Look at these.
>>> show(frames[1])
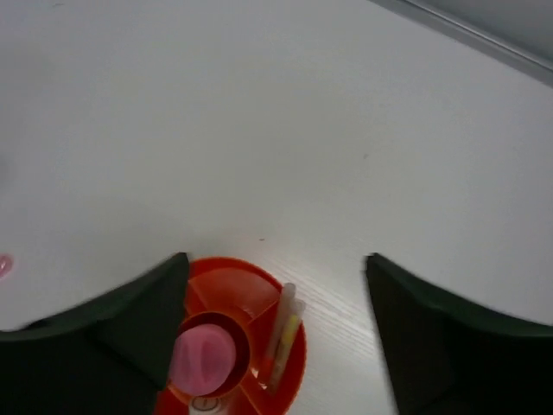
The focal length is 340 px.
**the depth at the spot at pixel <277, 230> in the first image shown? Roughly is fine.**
39 cm.

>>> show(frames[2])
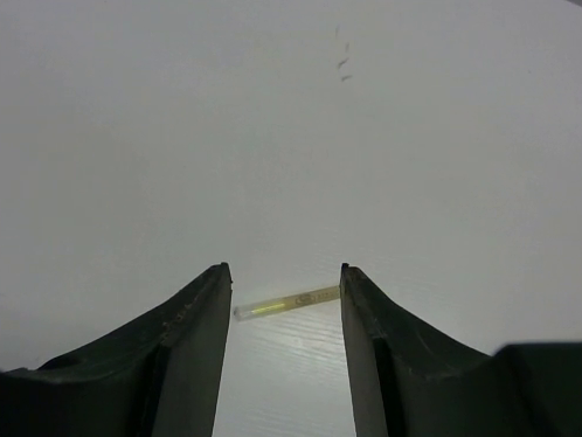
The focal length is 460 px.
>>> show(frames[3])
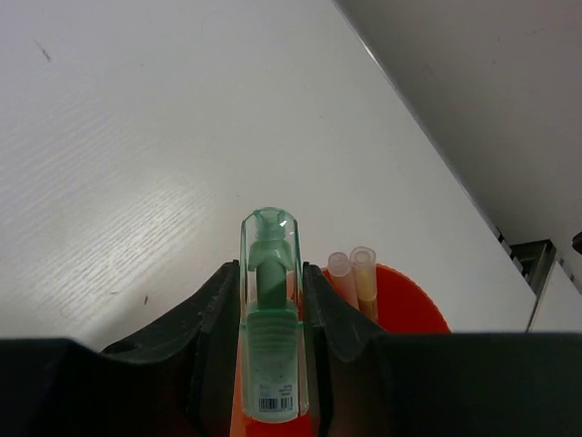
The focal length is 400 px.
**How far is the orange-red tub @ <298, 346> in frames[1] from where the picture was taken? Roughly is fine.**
28 cm.

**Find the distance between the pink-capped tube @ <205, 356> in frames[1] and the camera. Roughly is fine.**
21 cm.

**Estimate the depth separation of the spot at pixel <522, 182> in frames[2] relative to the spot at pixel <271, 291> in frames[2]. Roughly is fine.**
9 cm.

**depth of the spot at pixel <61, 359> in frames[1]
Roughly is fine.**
6 cm.

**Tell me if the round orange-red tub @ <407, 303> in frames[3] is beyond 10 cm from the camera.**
Yes.

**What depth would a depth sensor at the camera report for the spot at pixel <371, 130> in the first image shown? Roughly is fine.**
43 cm.

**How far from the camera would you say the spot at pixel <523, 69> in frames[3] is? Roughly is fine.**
41 cm.

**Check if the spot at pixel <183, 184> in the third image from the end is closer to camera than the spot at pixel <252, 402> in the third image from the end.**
No.

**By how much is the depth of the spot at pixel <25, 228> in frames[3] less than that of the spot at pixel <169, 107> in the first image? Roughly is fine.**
22 cm.

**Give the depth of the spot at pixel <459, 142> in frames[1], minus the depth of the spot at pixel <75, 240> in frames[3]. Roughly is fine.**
20 cm.

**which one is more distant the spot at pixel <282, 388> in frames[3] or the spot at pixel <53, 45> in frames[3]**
The spot at pixel <53, 45> in frames[3].

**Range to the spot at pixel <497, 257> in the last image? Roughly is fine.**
45 cm.

